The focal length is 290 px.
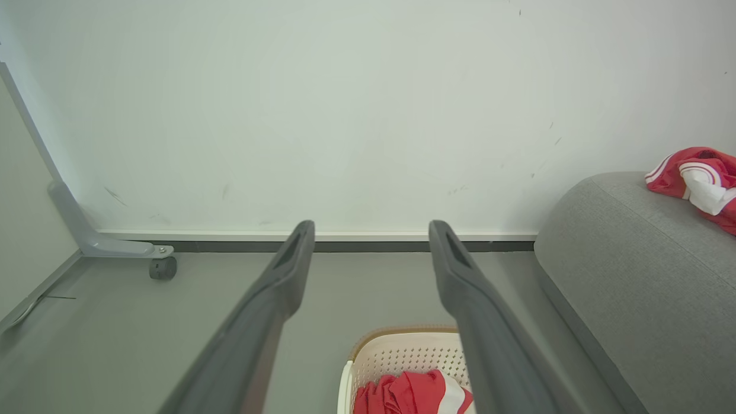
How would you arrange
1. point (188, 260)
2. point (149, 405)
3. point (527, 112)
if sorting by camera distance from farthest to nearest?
point (188, 260), point (527, 112), point (149, 405)

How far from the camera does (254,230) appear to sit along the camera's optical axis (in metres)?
0.76

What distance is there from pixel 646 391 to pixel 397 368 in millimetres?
398

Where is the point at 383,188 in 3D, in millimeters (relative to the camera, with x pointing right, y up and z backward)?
(43, 46, -722)

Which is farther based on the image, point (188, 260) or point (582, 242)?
point (188, 260)

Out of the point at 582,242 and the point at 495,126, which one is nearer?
the point at 582,242

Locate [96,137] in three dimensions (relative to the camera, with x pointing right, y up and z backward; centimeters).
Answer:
(-59.4, 15.3, -61.2)

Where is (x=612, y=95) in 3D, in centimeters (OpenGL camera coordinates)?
(56.3, 25.7, -63.6)

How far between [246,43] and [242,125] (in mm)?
161

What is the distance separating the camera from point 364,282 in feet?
2.42

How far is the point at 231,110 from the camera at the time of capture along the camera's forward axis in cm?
60.8

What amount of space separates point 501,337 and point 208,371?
6.7 centimetres

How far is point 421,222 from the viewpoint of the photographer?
0.78 metres

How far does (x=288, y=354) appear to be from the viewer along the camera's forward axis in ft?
1.85

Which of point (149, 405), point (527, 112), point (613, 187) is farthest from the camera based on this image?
point (527, 112)

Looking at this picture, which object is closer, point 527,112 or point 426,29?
point 426,29

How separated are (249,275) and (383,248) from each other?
1.204 feet

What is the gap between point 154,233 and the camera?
73.3cm

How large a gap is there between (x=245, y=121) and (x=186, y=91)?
0.12 meters

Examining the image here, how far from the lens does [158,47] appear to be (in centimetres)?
53.9

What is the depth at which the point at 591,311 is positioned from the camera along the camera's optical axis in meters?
0.52

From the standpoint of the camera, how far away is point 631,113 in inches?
25.97

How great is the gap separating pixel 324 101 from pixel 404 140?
0.20m
